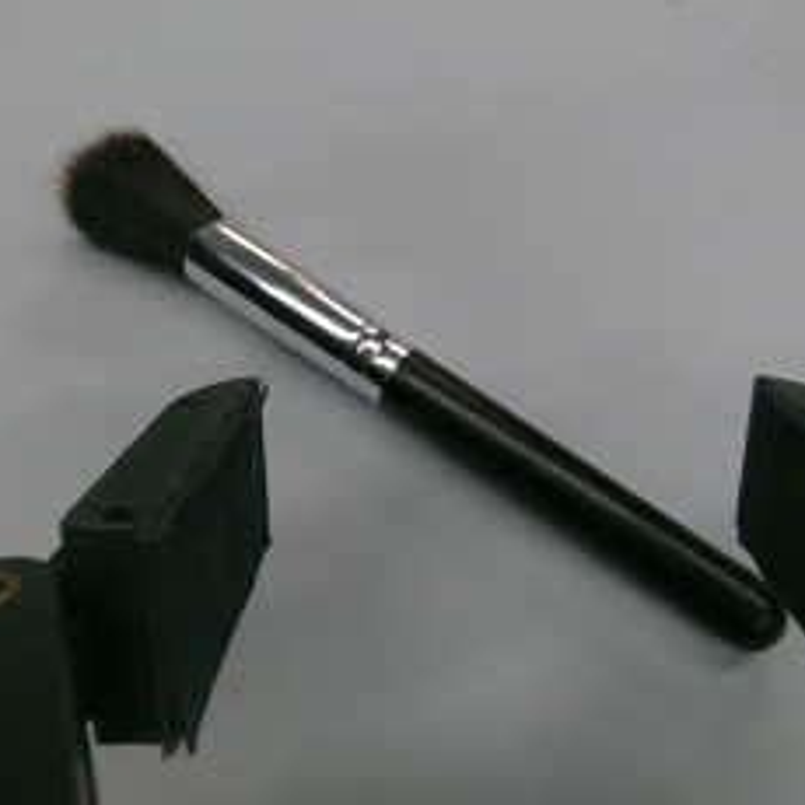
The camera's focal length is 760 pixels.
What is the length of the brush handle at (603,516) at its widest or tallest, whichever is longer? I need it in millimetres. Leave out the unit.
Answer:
74
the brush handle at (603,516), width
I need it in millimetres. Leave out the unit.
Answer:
11
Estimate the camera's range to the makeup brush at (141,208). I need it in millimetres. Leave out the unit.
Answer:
142
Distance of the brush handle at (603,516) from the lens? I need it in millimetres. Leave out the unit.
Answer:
124
